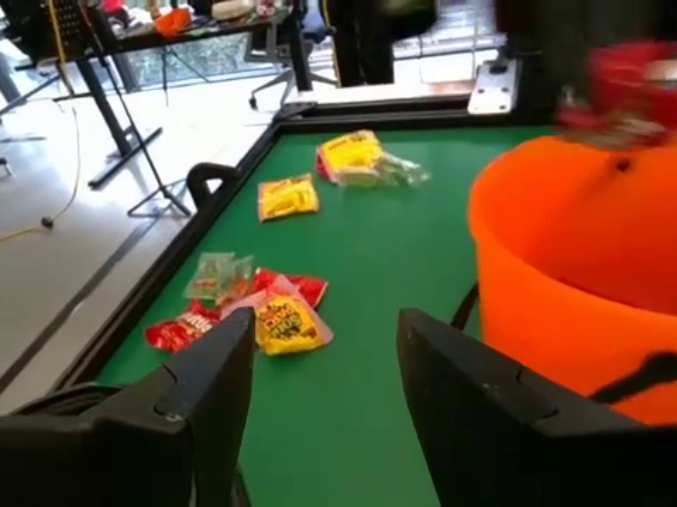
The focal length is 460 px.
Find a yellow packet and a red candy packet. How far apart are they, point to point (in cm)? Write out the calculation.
Yellow packet: pixel (288, 196), depth ≈ 56.3 cm
Red candy packet: pixel (172, 335), depth ≈ 41.3 cm
Gap across the image ≈ 18.2 cm
Depth gap = 56.3 − 41.3 = 15.0 cm
Straight-line distance = √(gap across the image² + depth gap²) = √(18.2² + 15.0²) = 23.6 cm
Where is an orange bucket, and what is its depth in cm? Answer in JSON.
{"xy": [598, 227], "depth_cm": 33.0}
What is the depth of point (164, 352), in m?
0.422
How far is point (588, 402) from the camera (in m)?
0.064
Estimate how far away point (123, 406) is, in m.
0.063
